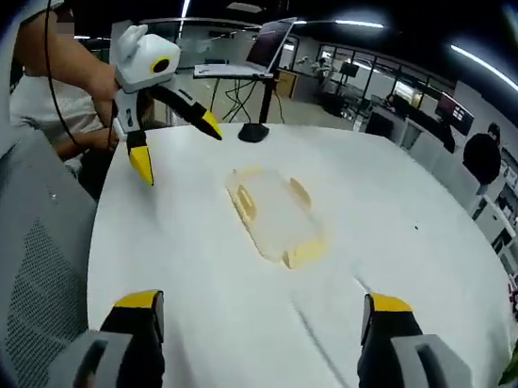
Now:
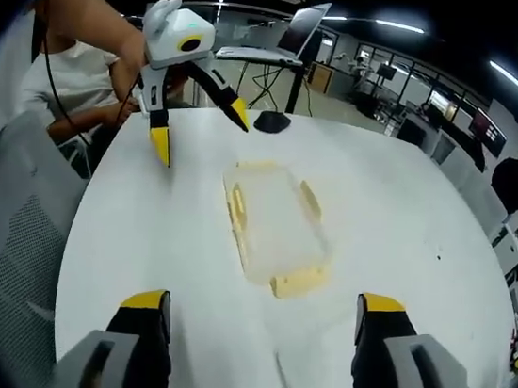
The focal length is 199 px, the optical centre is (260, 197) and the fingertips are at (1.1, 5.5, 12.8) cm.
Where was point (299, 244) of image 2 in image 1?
[298, 226]
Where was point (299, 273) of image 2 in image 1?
[305, 247]
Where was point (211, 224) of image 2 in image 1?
[224, 220]
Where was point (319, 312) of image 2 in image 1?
[325, 275]
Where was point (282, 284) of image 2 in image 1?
[292, 257]
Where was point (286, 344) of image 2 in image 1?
[304, 302]
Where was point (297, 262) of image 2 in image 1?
[300, 240]
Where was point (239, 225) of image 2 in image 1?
[248, 217]
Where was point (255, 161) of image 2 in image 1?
[247, 167]
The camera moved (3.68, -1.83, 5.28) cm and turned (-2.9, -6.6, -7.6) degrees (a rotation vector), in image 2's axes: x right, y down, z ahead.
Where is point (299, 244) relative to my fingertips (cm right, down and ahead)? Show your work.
In image 1: (298, 226)
Lens distortion: small
With the camera's turn undone = (298, 226) rotated by (2.9, 6.6, 7.6) degrees = (318, 223)
Disparity in y = 223 - 244 = -21 px
Pixels from centre = 223 - 197 = 26 px
Depth = (focal length * move down - pixels from centre * move ahead) / disparity = (199 * (-1.83) - 26 * 5.28) / (-21) = (-364.17 - 137.28) / (-21) = -501.45 / (-21) = 23.9 cm
Right of the camera ~ 4.8 cm
Down from the camera ~ 5.8 cm
Offset = (right, down, depth) - fingertips = (4.8, 5.8, 23.9) - (1.1, 5.5, 12.8) = (3.7, 0.3, 11.1) cm
Would the fingertips close on that exact spot? no
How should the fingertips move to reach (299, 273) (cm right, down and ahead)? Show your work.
In image 1: (305, 247)
Lens distortion: too large to triangulate
Depth ~ 19.7 cm
Right of the camera ~ 4.2 cm
Down from the camera ~ 8.0 cm
Offset = (right, down, depth) - fingertips = (4.2, 8.0, 19.7) - (1.1, 5.5, 12.8) = (3.1, 2.5, 6.9) cm
Would the fingertips close on that exact spot? no
